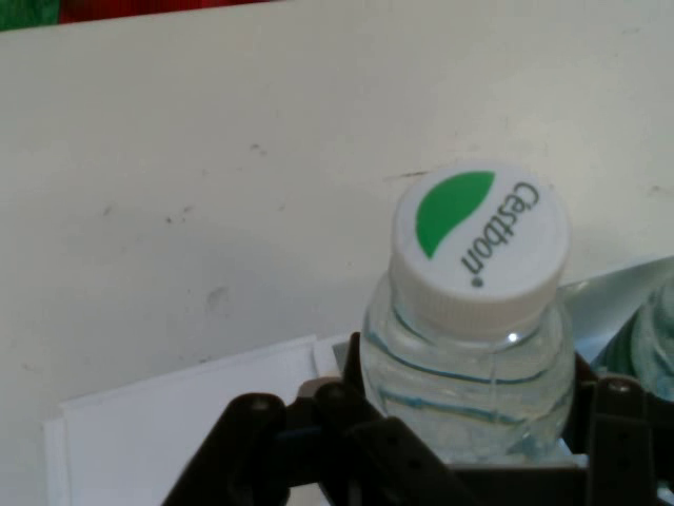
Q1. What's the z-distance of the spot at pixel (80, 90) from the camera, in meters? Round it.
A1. approximately 0.44 meters

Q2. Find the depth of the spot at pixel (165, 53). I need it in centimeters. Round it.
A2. approximately 45 centimeters

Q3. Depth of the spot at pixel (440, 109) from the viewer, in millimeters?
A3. approximately 415 millimeters

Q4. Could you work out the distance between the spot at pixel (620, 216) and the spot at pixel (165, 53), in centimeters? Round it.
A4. approximately 32 centimeters

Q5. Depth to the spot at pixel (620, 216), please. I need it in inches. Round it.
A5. approximately 14 inches

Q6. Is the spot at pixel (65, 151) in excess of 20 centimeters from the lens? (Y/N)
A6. Y

